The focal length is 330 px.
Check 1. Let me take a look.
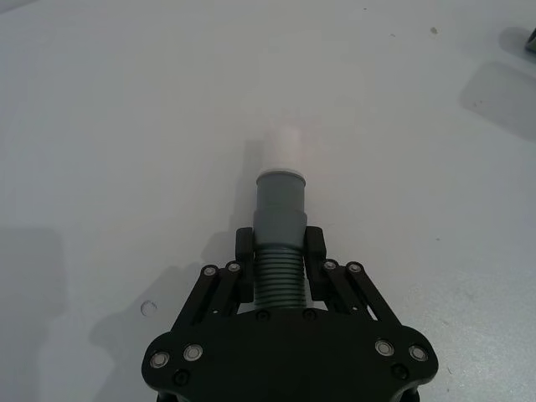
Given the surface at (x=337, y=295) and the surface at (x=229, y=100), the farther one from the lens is the surface at (x=229, y=100).
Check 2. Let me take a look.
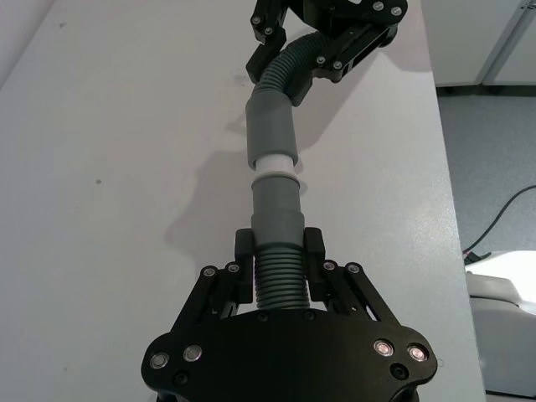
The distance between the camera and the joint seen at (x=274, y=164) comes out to 7.2 inches.
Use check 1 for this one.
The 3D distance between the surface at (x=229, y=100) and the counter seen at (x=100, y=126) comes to 3.4 inches.
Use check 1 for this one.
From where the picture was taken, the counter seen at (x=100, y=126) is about 8.4 inches away.
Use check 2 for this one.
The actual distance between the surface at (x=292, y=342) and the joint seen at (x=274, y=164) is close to 4.1 inches.
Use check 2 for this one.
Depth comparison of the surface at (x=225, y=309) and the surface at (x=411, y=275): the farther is the surface at (x=411, y=275).
